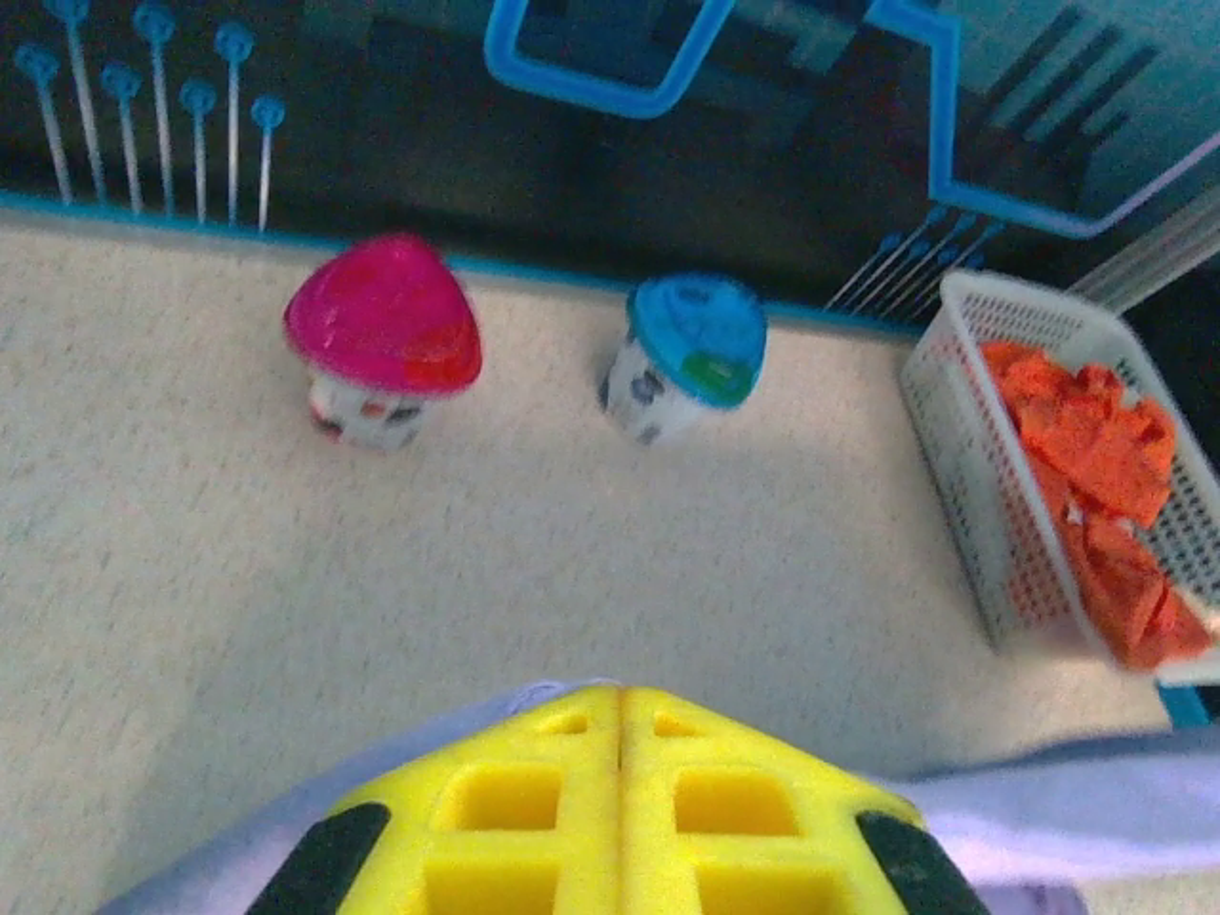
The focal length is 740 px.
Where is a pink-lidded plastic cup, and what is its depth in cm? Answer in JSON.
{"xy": [384, 328], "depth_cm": 36.8}
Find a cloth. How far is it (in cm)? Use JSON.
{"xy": [1098, 452], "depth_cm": 61.0}
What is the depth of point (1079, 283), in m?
0.76
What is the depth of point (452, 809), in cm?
6.6
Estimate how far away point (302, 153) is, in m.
0.46
